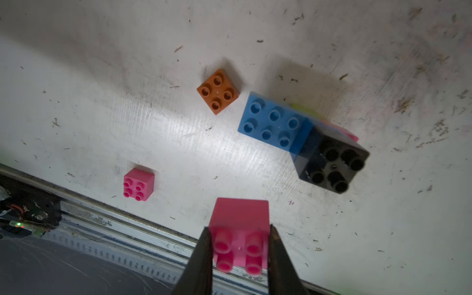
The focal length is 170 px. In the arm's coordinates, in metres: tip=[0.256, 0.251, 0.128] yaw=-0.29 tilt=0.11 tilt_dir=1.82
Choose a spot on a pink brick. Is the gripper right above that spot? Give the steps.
Pink brick: at (240, 214)
Where the gripper would land: (241, 238)
Gap right in the image ≈ -0.001 m
Gap up in the image ≈ 0.014 m
Image right, in the arm's axes = (cos(yaw), sin(yaw)) = (cos(-0.29), sin(-0.29)) = (0.958, -0.286)
Image up, in the arm's axes = (-sin(yaw), cos(yaw)) = (0.286, 0.958)
Move = gap right × image right + gap up × image up = -0.001 × (0.958, -0.286) + 0.014 × (0.286, 0.958) = (0.003, 0.014) m
New position = tip + move = (0.256, 0.251) + (0.003, 0.014) = (0.259, 0.265) m
Length of the move = √(0.003² + 0.014²) = 0.014 m
Lined up (within 0.02 m)? 0.014 < 0.02, so yes
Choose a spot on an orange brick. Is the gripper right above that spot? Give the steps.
Orange brick: at (218, 91)
Where the gripper would land: (241, 238)
Gap right in the image ≈ -0.030 m
Gap up in the image ≈ 0.067 m
Image right, in the arm's axes = (cos(yaw), sin(yaw)) = (cos(-0.29), sin(-0.29)) = (0.958, -0.286)
Image up, in the arm's axes = (-sin(yaw), cos(yaw)) = (0.286, 0.958)
Move = gap right × image right + gap up × image up = -0.030 × (0.958, -0.286) + 0.067 × (0.286, 0.958) = (-0.010, 0.073) m
New position = tip + move = (0.256, 0.251) + (-0.010, 0.073) = (0.246, 0.324) m
Length of the move = √((-0.010)² + 0.073²) = 0.074 m
Lined up (within 0.02 m)? 0.074 ≥ 0.02, so no
